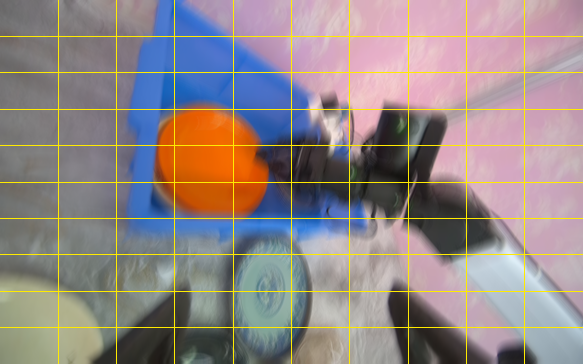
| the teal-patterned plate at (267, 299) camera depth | 11.7 in |
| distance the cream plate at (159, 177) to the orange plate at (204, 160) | 2.5 in |
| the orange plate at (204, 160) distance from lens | 10.8 in |
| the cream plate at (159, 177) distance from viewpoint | 8.8 in |
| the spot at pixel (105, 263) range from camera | 7.5 in |
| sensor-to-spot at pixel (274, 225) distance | 8.7 in |
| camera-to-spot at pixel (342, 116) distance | 12.5 in |
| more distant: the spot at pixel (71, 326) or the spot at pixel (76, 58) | the spot at pixel (76, 58) |
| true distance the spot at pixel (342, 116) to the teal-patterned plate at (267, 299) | 11.1 in |
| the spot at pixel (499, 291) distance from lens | 8.3 in |
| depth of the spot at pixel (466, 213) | 8.1 in |
